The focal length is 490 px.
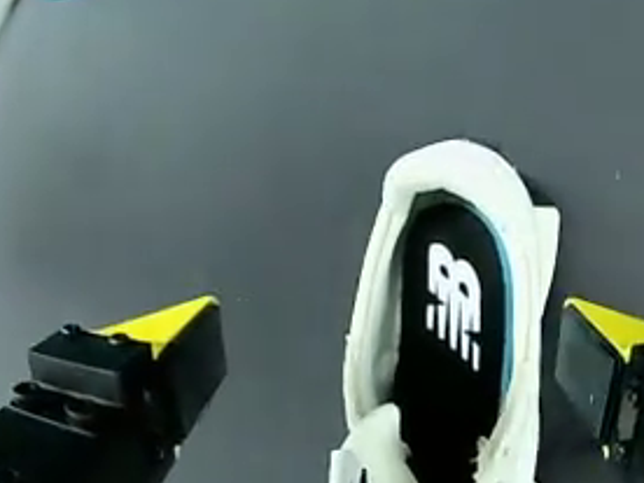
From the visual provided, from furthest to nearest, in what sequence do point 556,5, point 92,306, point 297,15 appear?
point 92,306
point 297,15
point 556,5

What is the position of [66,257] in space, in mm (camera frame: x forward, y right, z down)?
(408, -233, 26)

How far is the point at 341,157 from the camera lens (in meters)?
0.31

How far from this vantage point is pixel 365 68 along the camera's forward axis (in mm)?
309

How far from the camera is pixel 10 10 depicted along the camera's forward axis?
1.791 ft

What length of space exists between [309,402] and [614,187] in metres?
0.22

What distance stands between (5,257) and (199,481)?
31.3cm

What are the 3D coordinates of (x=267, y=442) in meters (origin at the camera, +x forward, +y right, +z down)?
(0.310, -0.040, 0.136)

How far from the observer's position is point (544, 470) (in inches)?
9.50

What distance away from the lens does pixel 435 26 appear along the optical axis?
292 millimetres

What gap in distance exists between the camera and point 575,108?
253mm

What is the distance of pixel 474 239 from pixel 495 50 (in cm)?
14.9

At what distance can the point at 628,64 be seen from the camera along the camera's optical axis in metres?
0.24

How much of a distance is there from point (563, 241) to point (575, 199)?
2.5cm

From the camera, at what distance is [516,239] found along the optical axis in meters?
0.18

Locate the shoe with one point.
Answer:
[444,369]

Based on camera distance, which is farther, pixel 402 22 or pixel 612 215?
pixel 402 22

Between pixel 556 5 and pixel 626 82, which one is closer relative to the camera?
pixel 626 82
